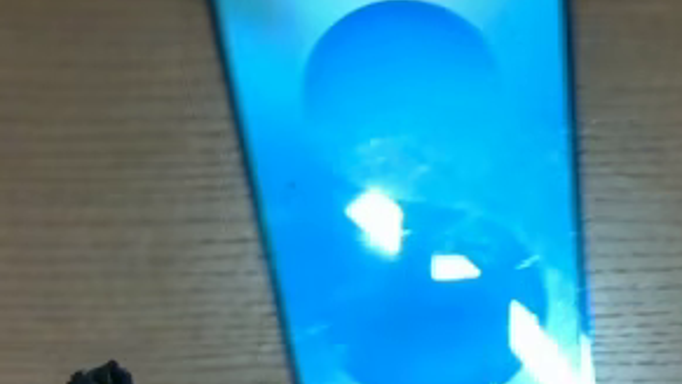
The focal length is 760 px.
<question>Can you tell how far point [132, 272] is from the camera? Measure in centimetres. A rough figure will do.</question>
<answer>20cm from the camera.</answer>
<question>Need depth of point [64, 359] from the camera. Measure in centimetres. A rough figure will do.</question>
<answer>It's about 21cm away.</answer>
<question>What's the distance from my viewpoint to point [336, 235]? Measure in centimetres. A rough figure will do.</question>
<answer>Roughly 18cm.</answer>
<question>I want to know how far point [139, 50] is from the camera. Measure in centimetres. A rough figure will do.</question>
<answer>Close to 18cm.</answer>
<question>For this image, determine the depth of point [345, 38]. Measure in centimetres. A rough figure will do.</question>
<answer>About 16cm.</answer>
